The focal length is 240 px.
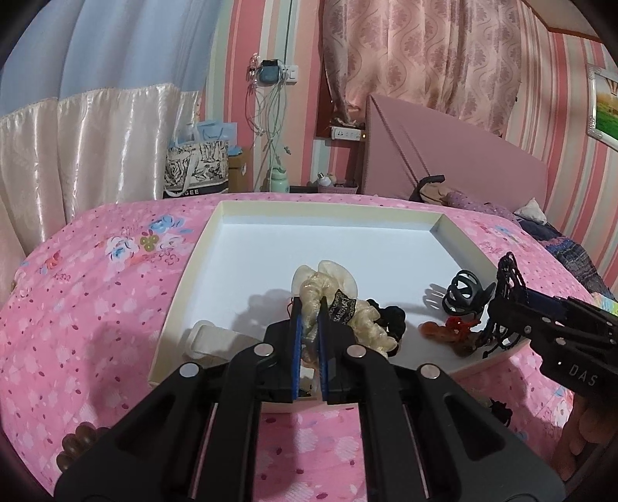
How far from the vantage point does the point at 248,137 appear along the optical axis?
1001 mm

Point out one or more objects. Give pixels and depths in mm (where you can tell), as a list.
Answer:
- black scrunchie (393, 316): 169 mm
- brown bead bracelet (77, 443)
- cream scrunchie (328, 278): 139 mm
- pink headboard (443, 154): 1053 mm
- shallow white box (216, 231): 265 mm

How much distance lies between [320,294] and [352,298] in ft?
0.07

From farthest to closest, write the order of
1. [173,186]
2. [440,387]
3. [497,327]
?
[173,186] > [497,327] > [440,387]

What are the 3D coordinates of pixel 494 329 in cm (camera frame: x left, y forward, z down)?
(-13.5, 12.5, 5.9)

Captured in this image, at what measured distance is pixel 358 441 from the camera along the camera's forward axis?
0.347ft

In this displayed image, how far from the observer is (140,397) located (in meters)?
0.10

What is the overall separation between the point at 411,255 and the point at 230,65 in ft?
3.53

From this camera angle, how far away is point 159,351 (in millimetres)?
112

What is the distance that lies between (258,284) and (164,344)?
0.11m

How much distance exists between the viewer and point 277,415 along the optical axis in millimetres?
119

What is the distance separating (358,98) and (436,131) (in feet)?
1.44

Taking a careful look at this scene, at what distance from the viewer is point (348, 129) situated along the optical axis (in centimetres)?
101.8

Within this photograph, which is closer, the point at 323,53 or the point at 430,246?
the point at 430,246

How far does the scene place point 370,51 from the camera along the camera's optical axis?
79.2 centimetres

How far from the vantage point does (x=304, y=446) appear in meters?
0.10

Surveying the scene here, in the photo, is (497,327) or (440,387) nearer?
(440,387)

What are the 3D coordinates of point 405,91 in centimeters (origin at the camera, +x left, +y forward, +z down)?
(-49.3, 94.5, -78.6)
